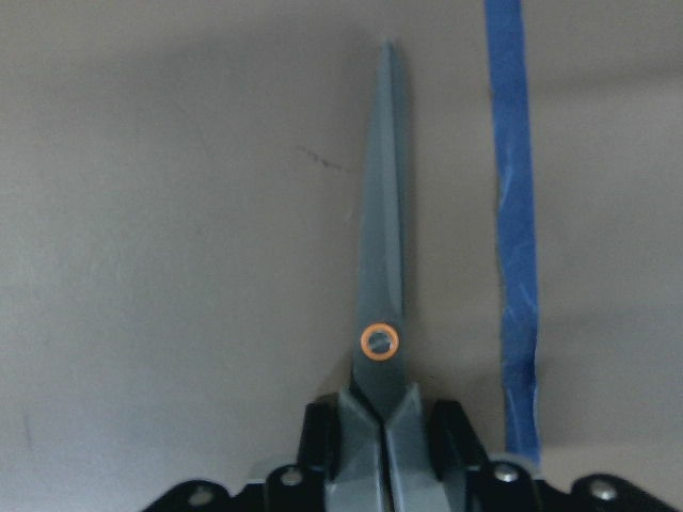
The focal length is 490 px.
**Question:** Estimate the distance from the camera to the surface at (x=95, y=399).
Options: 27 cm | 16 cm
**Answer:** 16 cm

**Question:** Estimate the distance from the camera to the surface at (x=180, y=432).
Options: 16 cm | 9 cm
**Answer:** 16 cm

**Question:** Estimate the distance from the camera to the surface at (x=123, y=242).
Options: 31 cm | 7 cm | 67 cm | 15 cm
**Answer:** 15 cm

